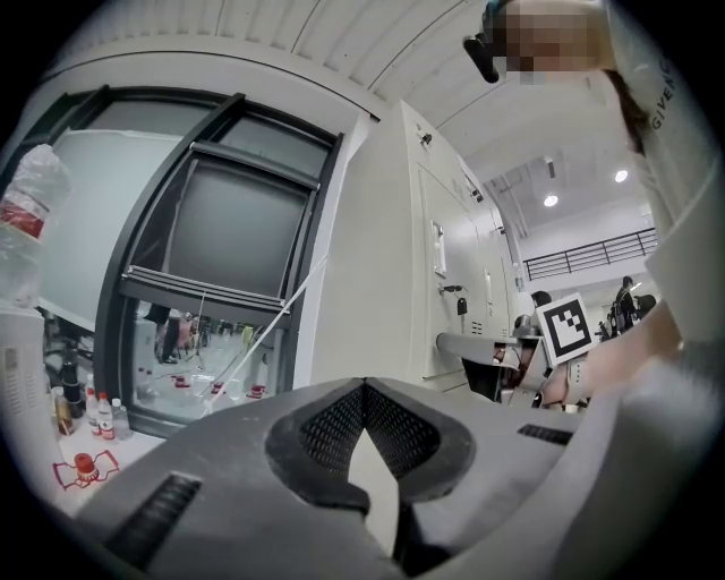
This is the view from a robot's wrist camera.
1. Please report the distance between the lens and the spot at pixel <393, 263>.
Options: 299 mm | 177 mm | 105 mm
299 mm
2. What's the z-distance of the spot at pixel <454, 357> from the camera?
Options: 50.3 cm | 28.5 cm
28.5 cm
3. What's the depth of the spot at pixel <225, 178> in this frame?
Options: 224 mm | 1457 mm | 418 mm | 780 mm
780 mm
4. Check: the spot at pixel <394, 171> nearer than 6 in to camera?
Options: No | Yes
No
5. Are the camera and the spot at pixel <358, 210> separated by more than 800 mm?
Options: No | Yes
No
